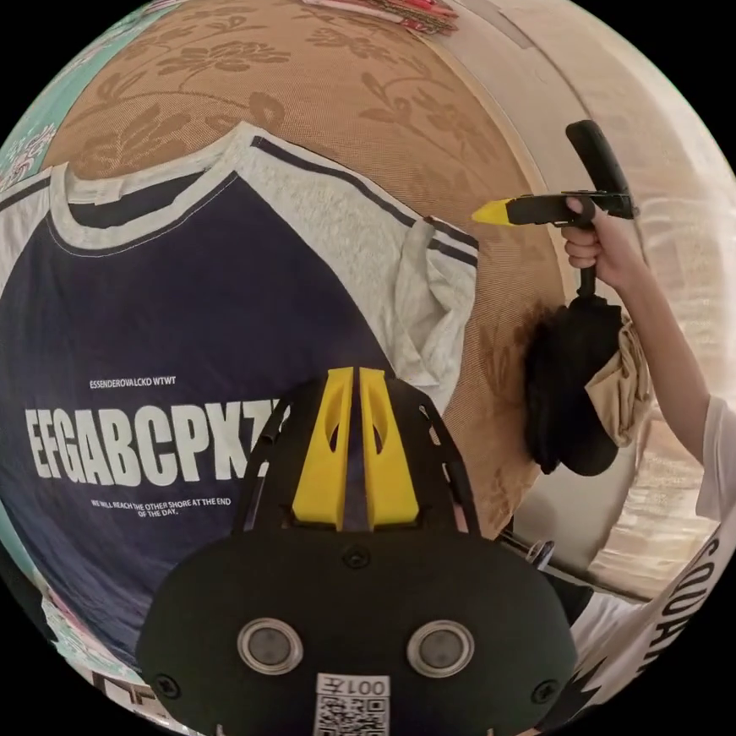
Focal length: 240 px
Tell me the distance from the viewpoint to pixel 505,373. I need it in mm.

290 mm

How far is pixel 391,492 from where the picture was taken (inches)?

2.6 in

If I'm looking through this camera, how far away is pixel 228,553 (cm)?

4.1 cm

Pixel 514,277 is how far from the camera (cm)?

31.2 cm

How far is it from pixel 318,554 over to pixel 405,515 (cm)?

2.8 cm

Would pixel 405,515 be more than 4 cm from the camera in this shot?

Yes

